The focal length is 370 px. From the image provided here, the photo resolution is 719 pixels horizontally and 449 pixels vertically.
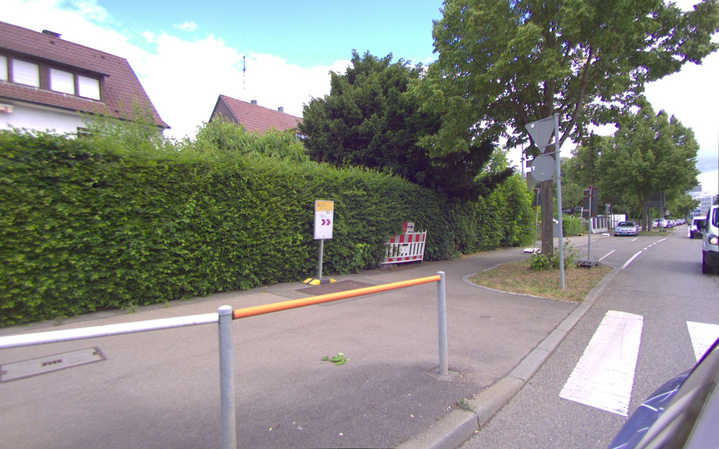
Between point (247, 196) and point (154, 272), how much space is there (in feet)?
6.81

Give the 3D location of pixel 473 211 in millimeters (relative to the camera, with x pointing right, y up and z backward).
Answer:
(4997, 361, -15604)

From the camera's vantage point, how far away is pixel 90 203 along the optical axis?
5559mm

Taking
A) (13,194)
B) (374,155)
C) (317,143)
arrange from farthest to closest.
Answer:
(317,143) > (374,155) > (13,194)

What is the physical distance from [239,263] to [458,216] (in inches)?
369

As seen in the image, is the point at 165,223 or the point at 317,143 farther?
the point at 317,143

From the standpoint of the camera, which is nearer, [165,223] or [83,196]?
[83,196]

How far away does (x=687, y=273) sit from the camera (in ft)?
33.2

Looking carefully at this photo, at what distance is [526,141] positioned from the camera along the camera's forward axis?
12.0 meters

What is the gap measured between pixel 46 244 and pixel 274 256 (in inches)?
148

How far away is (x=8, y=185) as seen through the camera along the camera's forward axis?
16.1 ft

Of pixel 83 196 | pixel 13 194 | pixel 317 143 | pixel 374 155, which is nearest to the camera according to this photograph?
pixel 13 194

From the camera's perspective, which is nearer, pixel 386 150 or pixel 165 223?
pixel 165 223

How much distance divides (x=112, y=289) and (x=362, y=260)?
5.83 meters

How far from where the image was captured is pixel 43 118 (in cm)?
1515

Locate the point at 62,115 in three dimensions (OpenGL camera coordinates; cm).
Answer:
(-1228, 422, -1563)

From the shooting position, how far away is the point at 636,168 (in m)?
36.1

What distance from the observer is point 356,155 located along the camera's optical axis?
1378cm

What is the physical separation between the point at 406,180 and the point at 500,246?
8.06 metres

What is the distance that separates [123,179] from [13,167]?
128cm

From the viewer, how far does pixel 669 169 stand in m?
35.4

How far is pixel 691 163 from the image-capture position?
114 ft

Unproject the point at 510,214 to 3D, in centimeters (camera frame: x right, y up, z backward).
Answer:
(762, 26, -1823)
